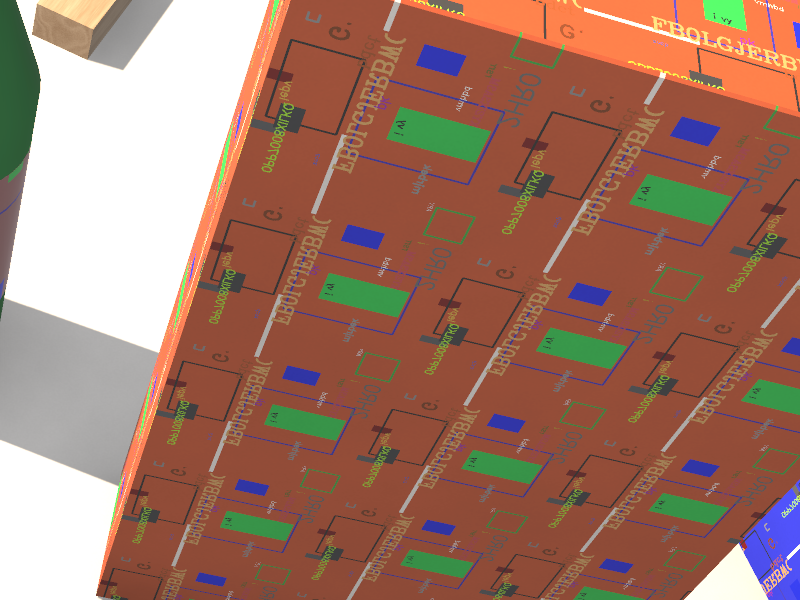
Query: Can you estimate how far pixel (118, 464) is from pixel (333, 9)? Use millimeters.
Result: Approx. 283 millimetres
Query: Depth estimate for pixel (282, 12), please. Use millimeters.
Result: Approx. 332 millimetres
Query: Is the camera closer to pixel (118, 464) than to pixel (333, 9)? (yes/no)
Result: No
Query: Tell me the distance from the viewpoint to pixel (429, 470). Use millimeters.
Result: Approx. 452 millimetres
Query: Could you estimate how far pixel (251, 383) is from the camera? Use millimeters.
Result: Approx. 423 millimetres
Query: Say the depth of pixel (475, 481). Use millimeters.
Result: Approx. 455 millimetres
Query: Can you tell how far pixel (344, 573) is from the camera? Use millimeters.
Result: Approx. 501 millimetres
